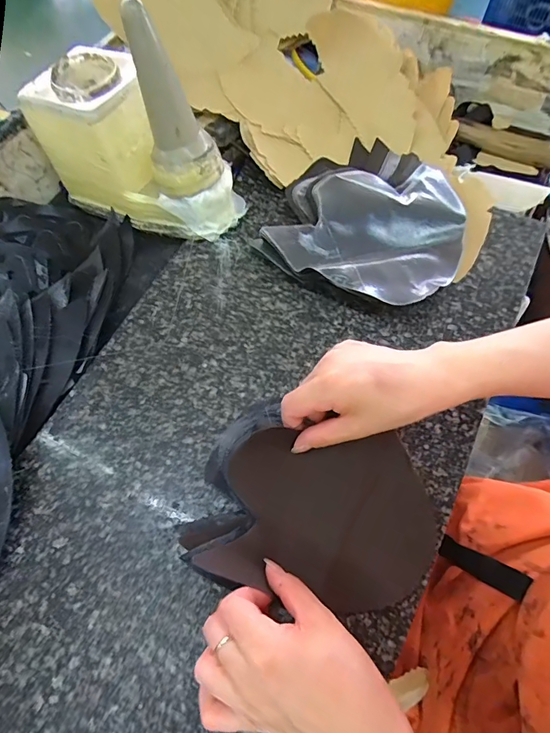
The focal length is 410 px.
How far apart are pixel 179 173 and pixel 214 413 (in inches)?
9.10

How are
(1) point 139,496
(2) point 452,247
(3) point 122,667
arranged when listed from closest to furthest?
(3) point 122,667 < (1) point 139,496 < (2) point 452,247

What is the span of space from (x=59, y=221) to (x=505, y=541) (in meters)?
0.58

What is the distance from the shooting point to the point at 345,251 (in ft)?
1.37

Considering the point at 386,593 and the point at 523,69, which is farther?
the point at 523,69

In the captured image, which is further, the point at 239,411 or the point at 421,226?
the point at 421,226

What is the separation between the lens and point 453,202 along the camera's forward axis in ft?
1.43

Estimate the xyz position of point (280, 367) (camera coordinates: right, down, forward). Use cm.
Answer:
(0.4, 0.3, 38.8)

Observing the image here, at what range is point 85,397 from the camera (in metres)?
0.37

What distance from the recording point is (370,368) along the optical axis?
29.7 cm

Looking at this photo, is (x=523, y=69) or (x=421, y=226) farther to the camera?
(x=523, y=69)

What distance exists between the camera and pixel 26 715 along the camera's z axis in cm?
25.1

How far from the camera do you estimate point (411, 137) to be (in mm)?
496

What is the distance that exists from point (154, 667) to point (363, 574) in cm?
16.8

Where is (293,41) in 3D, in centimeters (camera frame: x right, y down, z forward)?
(2.0, -37.4, 51.8)

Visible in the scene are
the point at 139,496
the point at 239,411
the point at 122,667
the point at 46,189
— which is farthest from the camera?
the point at 46,189

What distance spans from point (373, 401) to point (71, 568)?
0.27 metres

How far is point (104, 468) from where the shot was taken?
1.106ft

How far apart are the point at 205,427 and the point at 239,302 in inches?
5.45

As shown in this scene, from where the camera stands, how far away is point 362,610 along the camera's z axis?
0.944ft

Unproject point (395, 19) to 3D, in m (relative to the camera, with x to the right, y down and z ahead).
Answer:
(0.146, -0.423, 0.559)

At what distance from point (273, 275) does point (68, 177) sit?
259 millimetres

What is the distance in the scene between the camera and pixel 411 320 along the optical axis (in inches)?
16.33
